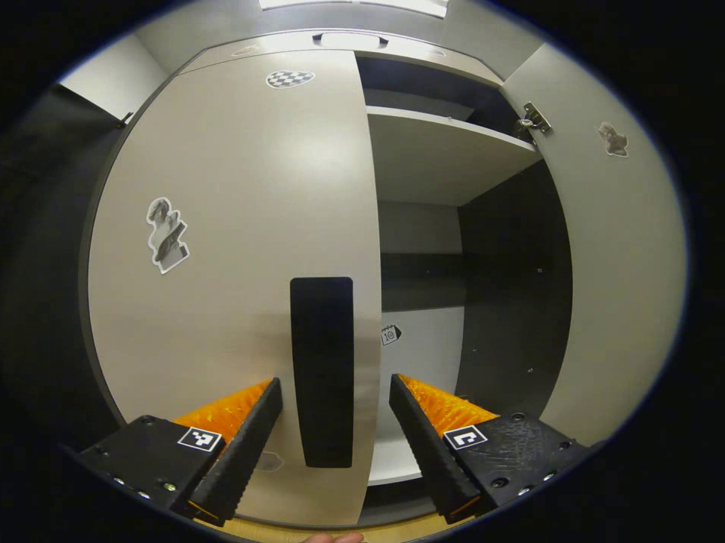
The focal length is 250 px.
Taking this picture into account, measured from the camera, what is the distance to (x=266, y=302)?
131 millimetres

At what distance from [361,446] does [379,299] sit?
124 millimetres

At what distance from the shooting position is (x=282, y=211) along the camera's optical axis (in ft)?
0.448

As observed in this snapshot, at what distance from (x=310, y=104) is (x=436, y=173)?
0.679 feet

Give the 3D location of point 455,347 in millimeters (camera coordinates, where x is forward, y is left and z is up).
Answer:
(463, -199, -180)

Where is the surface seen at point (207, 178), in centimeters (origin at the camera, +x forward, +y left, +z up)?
(13.0, 10.5, 7.4)

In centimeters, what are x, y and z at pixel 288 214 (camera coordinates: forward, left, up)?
(13.7, 4.4, 3.9)

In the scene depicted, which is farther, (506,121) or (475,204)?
(475,204)

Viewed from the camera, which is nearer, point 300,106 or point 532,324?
point 300,106

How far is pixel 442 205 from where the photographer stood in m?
0.458

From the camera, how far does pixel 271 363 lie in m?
0.128

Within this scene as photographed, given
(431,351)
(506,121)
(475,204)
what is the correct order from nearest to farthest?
(506,121), (475,204), (431,351)

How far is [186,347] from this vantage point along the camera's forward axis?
12.0 centimetres

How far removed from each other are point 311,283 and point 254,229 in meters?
0.061

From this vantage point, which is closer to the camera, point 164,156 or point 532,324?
point 164,156

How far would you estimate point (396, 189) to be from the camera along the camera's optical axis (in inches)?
14.30

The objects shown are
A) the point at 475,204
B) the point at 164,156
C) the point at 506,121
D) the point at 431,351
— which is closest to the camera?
the point at 164,156

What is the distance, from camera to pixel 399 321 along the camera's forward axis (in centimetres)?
44.8

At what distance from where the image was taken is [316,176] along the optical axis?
141mm

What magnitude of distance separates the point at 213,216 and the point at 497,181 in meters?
0.370

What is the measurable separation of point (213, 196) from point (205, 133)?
7.3cm

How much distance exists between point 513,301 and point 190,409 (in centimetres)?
40.9

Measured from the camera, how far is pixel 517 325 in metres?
0.298
